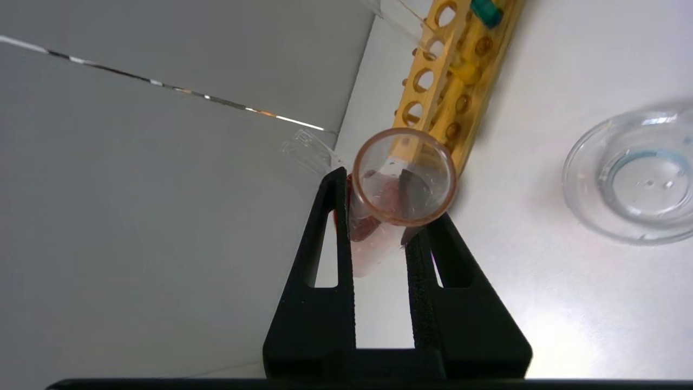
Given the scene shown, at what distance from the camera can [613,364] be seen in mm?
262

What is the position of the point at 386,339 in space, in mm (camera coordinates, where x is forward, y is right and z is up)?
(425, 53, -180)

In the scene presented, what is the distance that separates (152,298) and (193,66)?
0.29 metres

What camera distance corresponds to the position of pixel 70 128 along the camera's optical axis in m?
0.34

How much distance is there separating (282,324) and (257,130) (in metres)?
0.41

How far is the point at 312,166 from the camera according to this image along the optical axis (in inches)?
20.64

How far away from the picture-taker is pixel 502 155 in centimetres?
34.1

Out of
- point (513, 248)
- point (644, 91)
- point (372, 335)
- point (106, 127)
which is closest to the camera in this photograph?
point (644, 91)

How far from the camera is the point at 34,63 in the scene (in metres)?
0.31

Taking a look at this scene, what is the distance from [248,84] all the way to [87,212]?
0.23 meters

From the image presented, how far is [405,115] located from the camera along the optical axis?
0.33 metres

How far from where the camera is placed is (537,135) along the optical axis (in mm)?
318

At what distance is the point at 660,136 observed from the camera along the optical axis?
254 mm

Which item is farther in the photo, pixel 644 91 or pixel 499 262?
pixel 499 262

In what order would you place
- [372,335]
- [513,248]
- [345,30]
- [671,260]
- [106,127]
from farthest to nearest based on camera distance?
[345,30] > [372,335] > [106,127] > [513,248] > [671,260]

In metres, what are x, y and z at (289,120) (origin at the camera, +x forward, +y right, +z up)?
(0.475, -0.072, 0.098)

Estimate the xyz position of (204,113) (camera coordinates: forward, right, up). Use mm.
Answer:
(407, -162, 92)

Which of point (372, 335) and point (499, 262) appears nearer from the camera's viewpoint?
point (499, 262)

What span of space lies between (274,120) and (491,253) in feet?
1.01

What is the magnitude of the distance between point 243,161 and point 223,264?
0.501 feet

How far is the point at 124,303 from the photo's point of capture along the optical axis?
1.407 ft

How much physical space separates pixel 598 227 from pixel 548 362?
0.12 m

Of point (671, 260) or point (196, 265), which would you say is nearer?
point (671, 260)
